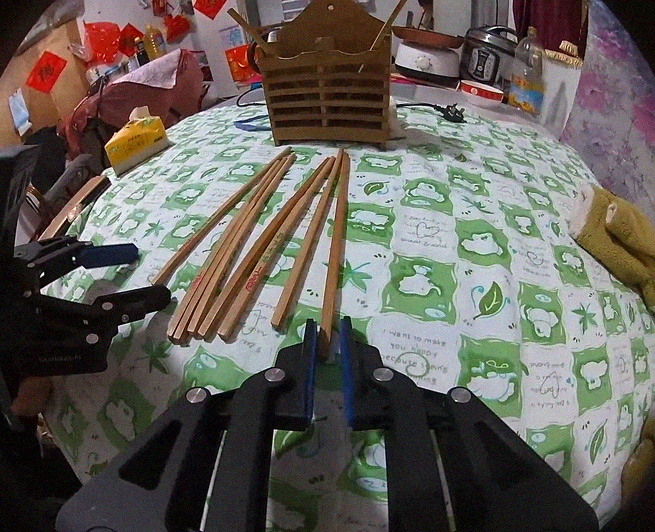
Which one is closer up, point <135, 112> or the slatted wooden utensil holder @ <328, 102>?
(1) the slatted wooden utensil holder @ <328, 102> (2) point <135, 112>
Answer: 1
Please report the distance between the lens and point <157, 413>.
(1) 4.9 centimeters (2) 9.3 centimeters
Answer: 2
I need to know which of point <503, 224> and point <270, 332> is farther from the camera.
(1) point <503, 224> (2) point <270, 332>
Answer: 1
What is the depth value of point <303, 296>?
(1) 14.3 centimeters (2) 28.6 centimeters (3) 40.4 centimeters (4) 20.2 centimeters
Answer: 1
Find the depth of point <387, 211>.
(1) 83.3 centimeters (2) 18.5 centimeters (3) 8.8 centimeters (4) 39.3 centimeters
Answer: 2
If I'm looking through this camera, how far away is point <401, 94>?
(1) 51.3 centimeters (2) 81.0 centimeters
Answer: 1
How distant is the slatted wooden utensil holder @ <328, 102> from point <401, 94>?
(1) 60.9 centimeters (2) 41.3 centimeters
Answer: 2
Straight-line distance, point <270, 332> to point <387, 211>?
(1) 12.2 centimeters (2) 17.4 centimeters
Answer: 1
